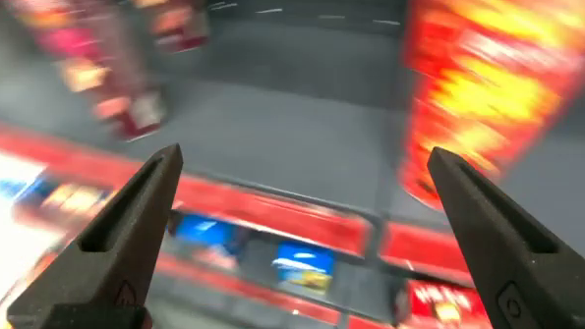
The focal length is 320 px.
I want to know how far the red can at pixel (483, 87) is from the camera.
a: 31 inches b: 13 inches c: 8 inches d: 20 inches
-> c: 8 inches
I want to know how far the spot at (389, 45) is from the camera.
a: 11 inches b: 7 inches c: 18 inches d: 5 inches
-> c: 18 inches
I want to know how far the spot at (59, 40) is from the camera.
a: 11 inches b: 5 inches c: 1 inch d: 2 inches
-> a: 11 inches
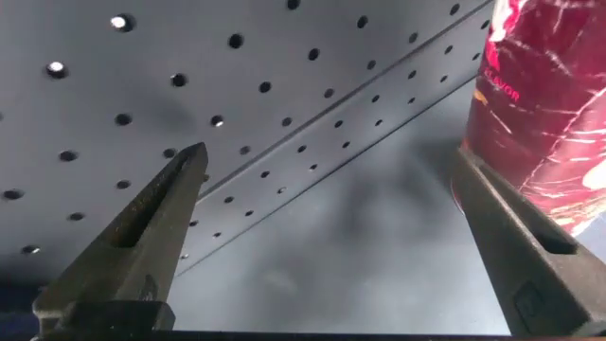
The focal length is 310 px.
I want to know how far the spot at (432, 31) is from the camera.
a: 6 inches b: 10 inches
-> a: 6 inches
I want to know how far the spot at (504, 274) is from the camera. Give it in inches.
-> 4 inches
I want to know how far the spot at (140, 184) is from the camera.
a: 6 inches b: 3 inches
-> a: 6 inches
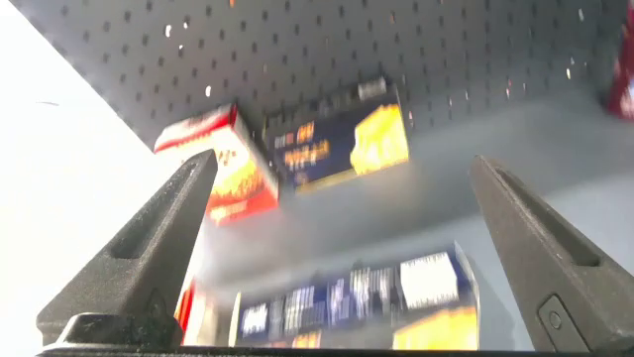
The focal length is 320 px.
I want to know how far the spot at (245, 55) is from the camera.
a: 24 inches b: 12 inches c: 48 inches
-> b: 12 inches
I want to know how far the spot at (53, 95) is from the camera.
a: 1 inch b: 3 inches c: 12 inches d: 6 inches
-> c: 12 inches
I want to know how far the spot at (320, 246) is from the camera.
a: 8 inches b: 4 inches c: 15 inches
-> c: 15 inches
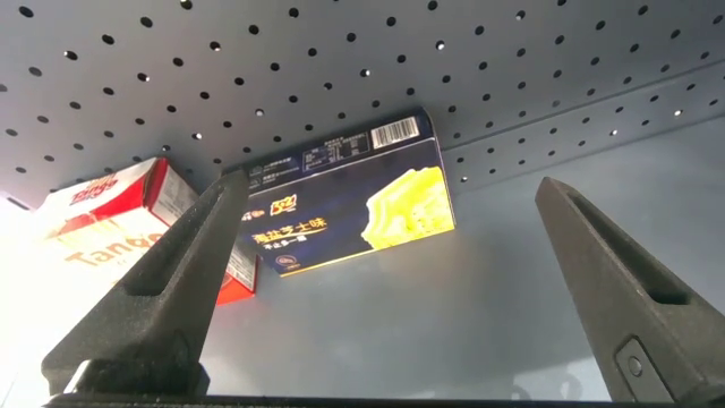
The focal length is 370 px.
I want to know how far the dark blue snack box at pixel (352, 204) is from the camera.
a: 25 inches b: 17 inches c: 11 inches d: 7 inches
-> c: 11 inches
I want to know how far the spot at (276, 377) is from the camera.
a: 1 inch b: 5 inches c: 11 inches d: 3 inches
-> c: 11 inches
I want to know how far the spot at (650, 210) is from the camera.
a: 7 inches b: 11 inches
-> b: 11 inches
